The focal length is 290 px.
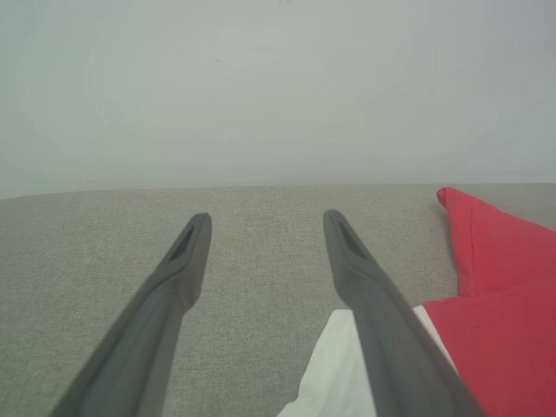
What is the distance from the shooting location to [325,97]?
0.529 m

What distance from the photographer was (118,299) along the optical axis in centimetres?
24.5

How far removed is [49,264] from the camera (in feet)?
0.918

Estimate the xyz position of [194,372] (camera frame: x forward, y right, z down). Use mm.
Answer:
(200, -58, 114)

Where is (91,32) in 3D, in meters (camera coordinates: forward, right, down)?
(0.433, -0.294, -0.278)

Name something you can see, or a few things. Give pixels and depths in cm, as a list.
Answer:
- sleeve (335, 370): 20.1 cm
- grey table (57, 261): 28.4 cm

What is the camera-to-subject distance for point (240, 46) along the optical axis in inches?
18.47

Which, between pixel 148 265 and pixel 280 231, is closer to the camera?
pixel 148 265

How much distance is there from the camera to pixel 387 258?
0.299 m

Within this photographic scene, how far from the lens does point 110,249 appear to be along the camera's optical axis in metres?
0.299

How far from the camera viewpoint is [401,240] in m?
0.326

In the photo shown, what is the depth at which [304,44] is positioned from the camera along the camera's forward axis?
0.477 m

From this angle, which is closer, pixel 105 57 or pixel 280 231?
pixel 280 231

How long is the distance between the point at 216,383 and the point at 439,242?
0.276 meters

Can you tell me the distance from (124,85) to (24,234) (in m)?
0.291

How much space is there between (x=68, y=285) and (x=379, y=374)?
11.46 inches

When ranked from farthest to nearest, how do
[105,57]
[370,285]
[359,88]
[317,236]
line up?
[359,88] > [105,57] > [317,236] > [370,285]

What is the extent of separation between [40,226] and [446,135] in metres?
0.723
